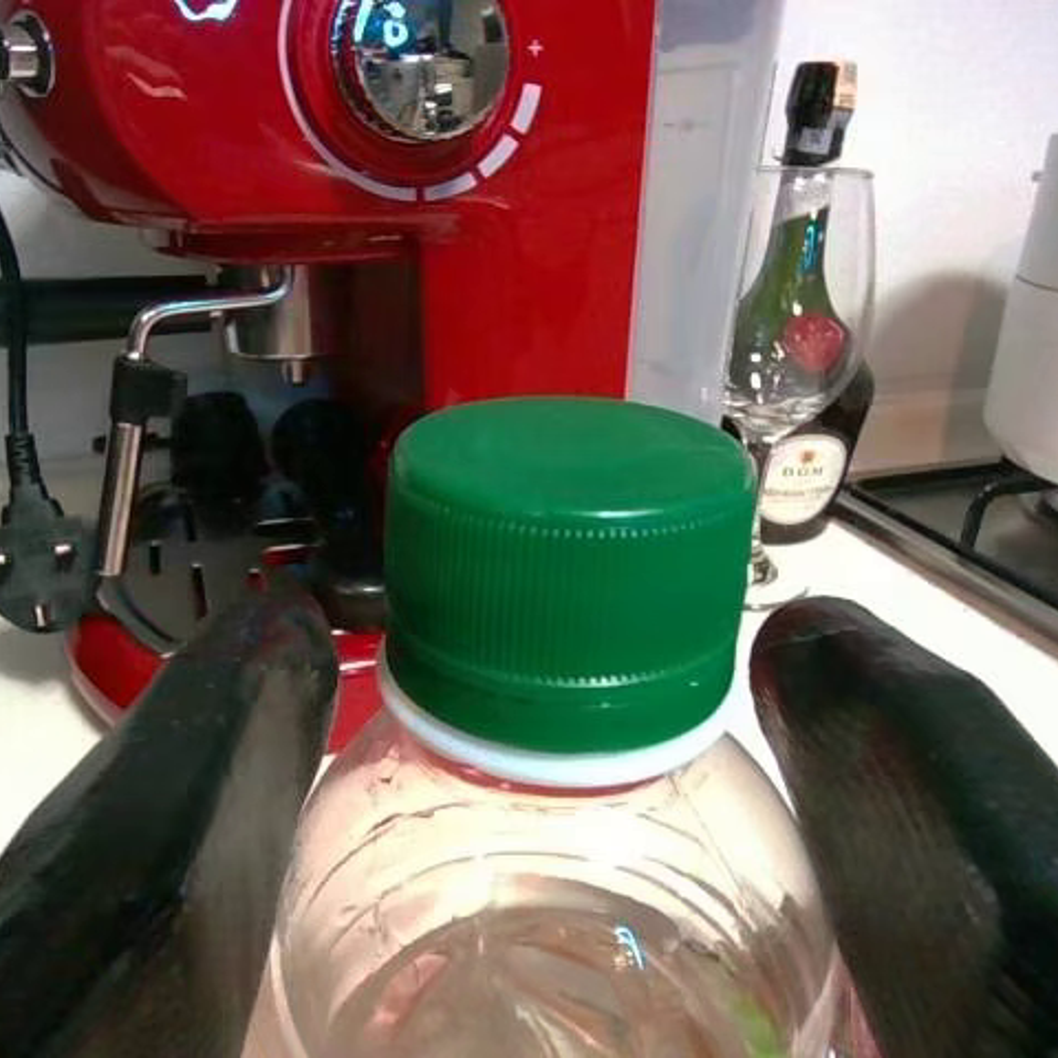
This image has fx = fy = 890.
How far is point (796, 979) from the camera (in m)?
0.086
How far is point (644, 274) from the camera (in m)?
0.291
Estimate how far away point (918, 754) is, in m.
0.067
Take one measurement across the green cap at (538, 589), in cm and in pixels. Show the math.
True span ≈ 3.1 cm
Opposite edges: (383, 574), (741, 609)
Apparent span = sqrt((741 - 383)^2 + (609 - 574)^2) = 360 px
